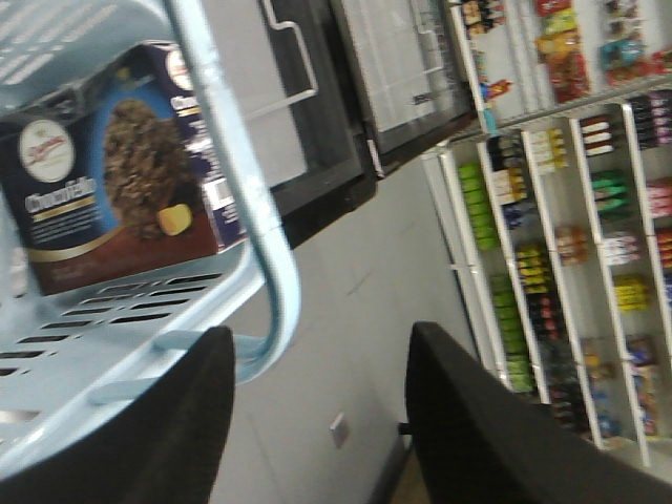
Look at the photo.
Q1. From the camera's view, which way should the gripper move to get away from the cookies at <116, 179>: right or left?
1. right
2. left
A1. 1

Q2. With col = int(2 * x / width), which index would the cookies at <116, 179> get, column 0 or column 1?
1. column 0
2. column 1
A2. 1

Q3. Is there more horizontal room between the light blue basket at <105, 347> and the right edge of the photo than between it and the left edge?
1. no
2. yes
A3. 2

